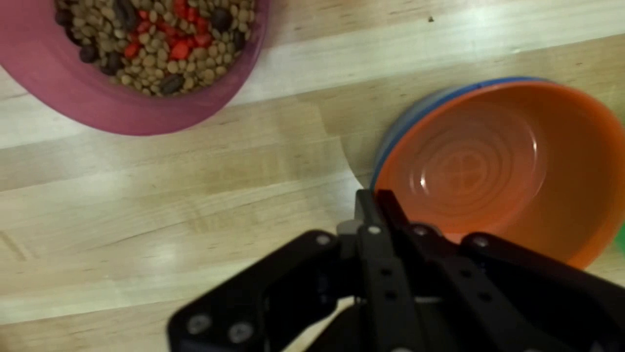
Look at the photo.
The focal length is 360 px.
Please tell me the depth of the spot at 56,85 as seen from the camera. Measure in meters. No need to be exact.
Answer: 0.16 m.
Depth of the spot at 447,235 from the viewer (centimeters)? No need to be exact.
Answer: 22 cm.
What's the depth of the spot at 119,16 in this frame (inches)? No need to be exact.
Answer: 7 in.
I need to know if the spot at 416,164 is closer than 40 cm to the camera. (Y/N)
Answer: Y.
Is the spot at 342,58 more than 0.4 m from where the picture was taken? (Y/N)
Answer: N.
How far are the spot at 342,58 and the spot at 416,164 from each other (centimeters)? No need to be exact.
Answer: 7 cm.
